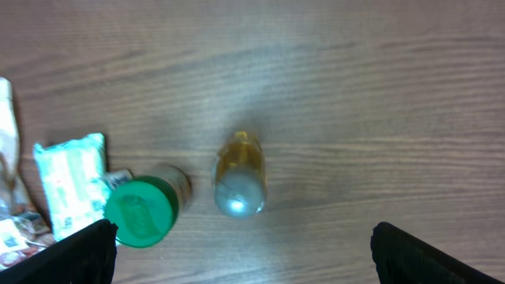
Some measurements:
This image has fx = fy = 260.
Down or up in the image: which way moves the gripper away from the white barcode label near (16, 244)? up
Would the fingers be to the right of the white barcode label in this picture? yes
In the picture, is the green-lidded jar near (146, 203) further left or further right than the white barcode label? right
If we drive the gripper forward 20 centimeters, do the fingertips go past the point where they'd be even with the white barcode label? yes
